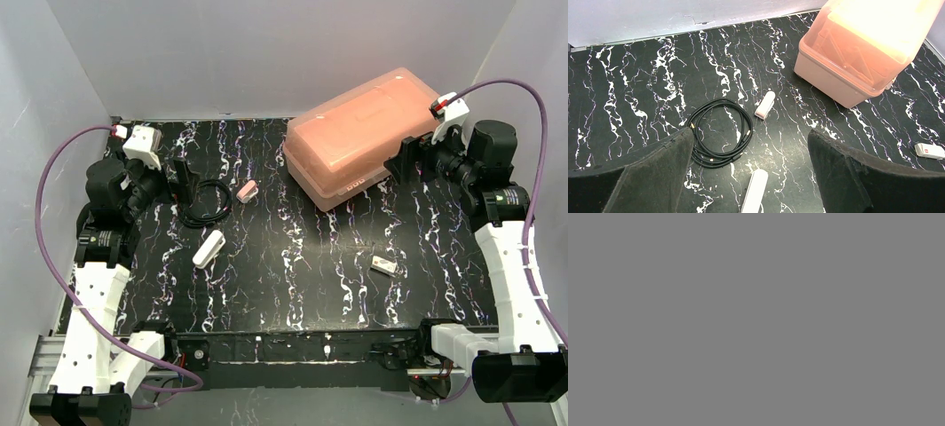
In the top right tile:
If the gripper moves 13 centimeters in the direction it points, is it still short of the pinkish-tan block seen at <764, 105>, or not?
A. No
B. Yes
B.
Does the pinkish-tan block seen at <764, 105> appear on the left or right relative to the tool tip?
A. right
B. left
A.
